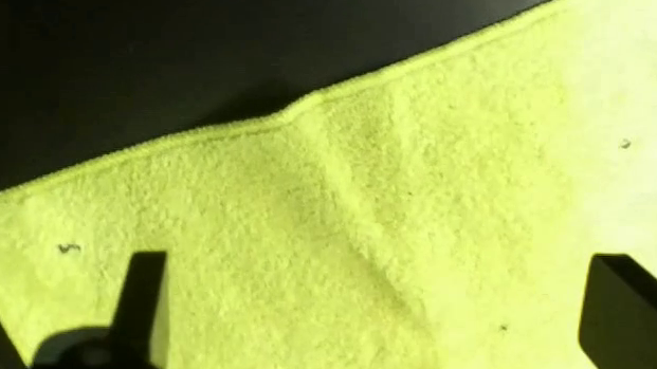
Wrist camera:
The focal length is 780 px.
Depth estimate for point x=602, y=332, please.
Answer: 0.161 meters
From the camera, how far is point x=356, y=51?
Answer: 0.331 meters
Need depth of point x=231, y=68 from the camera.
Answer: 0.320 meters
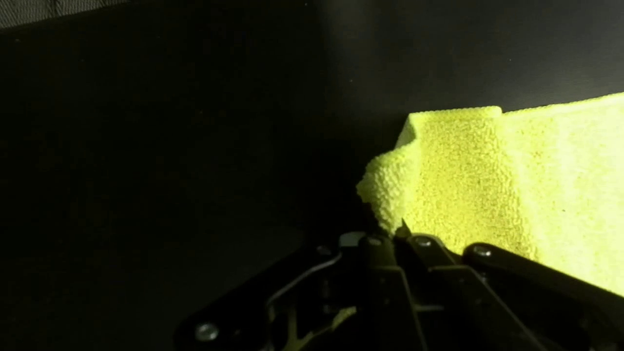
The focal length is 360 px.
Depth estimate for point x=394, y=53, please.
Answer: 0.201 meters
From the camera, how far is point x=446, y=169?
Answer: 0.186 meters
Need depth of point x=437, y=91 from the camera.
Answer: 0.202 meters
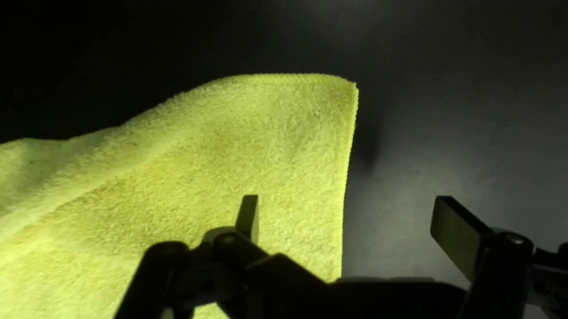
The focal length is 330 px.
Depth estimate for point x=325, y=150, please.
Answer: 0.193 meters
From the camera, how far is point x=26, y=80?
Answer: 0.194 meters
Need depth of point x=26, y=282 from the camera.
Answer: 0.200 meters
